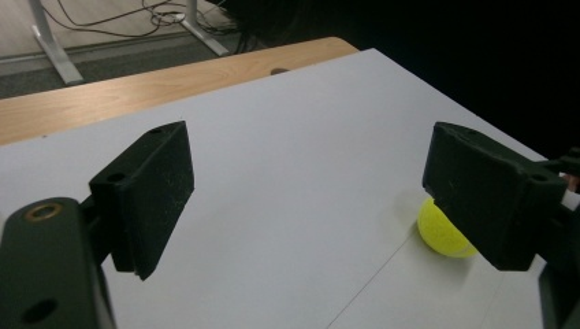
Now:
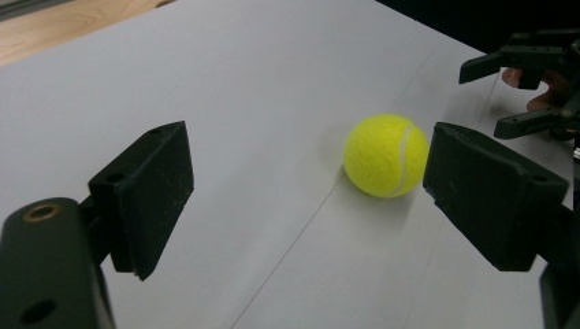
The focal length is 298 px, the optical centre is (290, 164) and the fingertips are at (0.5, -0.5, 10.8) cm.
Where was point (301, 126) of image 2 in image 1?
[382, 186]
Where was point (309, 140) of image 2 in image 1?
[388, 198]
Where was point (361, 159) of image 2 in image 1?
[437, 221]
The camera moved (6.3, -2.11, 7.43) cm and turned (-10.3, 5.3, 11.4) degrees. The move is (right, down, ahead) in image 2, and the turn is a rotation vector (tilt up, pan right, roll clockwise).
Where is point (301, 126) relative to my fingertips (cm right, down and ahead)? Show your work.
Same point in image 1: (382, 186)
Lens distortion: small
With the camera's turn undone = (382, 186) rotated by (10.3, -5.3, -11.4) degrees = (350, 117)
Shift in x = 350 - 301 = 49 px
Pixels from centre = 350 - 290 = 60 px
Depth = (focal length * move right - pixels from centre * move ahead) / shift = (298 * 6.3 - 60 * 7.43) / 49 = (1877.4 - 445.8) / 49 = 1431.6 / 49 = 29.2 cm
Right of the camera = (x - centre x) * depth / focal length = (301 - 290) * 29.2 / 298 = 1.1 cm
Down from the camera = (y - centre y) * depth / focal length = (126 - 164) * 29.2 / 298 = -3.7 cm
Offset = (right, down, depth) - fingertips = (1.1, -3.7, 29.2) - (0.5, -0.5, 10.8) = (0.6, -3.2, 18.4) cm
Between the fingers? no
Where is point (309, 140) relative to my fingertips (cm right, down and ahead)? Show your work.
Same point in image 1: (388, 198)
Lens distortion: small
With the camera's turn undone = (388, 198) rotated by (10.3, -5.3, -11.4) degrees = (358, 128)
Shift in x = 358 - 309 = 49 px
Pixels from centre = 358 - 290 = 68 px
Depth = (focal length * move right - pixels from centre * move ahead) / shift = (298 * 6.3 - 68 * 7.43) / 49 = (1877.4 - 505.24) / 49 = 1372.16 / 49 = 28.0 cm
Right of the camera = (x - centre x) * depth / focal length = (309 - 290) * 28.0 / 298 = 1.8 cm
Down from the camera = (y - centre y) * depth / focal length = (140 - 164) * 28.0 / 298 = -2.3 cm
Offset = (right, down, depth) - fingertips = (1.8, -2.3, 28.0) - (0.5, -0.5, 10.8) = (1.3, -1.8, 17.2) cm
Between the fingers? no
